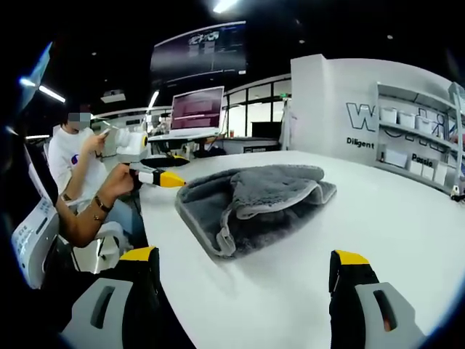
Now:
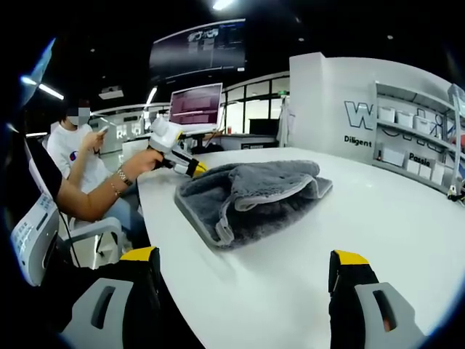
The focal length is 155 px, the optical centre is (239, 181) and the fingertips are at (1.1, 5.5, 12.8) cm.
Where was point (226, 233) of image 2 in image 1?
[227, 244]
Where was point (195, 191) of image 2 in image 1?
[196, 197]
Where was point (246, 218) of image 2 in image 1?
[248, 226]
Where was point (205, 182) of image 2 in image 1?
[206, 188]
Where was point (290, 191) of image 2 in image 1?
[295, 199]
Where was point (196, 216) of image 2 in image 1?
[197, 224]
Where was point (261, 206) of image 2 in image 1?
[264, 214]
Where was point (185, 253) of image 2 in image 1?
[186, 262]
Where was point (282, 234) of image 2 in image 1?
[286, 242]
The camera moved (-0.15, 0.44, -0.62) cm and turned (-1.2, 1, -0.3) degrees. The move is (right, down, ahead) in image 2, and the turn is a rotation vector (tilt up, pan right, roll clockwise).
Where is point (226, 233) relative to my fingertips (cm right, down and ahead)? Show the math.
Match in image 1: (227, 244)
Lens distortion: small
Corrected for the turn = (227, 244) rotated by (1.2, -1, 0.3) degrees = (224, 240)
Parallax in y = 240 - 233 = 7 px, too small to triangulate
Depth: about 16.1 cm
Right of the camera: about -1.4 cm
Down from the camera: about 5.6 cm
From the fingertips = (right, down, depth) - fingertips = (-1.4, 5.6, 16.1) - (1.1, 5.5, 12.8) = (-2.5, 0.1, 3.3) cm
If I closed now, would that point be between the fingertips? no
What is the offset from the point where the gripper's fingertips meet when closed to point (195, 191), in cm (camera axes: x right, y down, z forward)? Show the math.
Match in image 1: (196, 197)
Lens distortion: small
Corrected for the turn = (196, 197) rotated by (1.2, -1, 0.3) degrees = (193, 194)
Parallax in y = 194 - 191 = 3 px, too small to triangulate
Depth: about 28.2 cm
Right of the camera: about -8.2 cm
Down from the camera: about 1.8 cm
From the fingertips = (right, down, depth) - fingertips = (-8.2, 1.8, 28.2) - (1.1, 5.5, 12.8) = (-9.3, -3.7, 15.4) cm
If I closed now, would that point be between the fingertips? no
